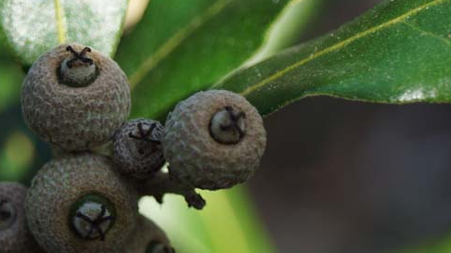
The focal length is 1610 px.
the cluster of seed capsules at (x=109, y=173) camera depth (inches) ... 7
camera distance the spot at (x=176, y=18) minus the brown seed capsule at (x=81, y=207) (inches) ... 1
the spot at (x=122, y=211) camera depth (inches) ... 7
